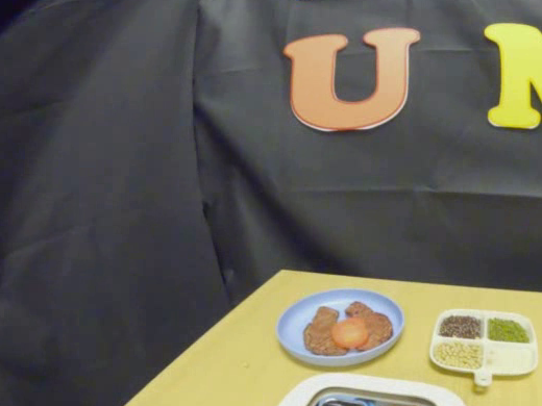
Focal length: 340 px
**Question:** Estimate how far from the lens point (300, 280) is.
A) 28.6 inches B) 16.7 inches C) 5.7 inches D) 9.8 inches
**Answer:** A)

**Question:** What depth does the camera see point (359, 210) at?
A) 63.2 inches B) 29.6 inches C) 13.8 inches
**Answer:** B)

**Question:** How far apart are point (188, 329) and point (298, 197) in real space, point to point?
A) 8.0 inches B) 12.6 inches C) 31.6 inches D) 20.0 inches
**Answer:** D)

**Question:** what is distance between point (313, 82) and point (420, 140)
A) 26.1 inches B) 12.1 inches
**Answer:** B)

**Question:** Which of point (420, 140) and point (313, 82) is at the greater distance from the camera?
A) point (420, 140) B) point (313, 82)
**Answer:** B)

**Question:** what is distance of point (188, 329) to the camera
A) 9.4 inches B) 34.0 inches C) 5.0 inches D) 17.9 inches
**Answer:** B)

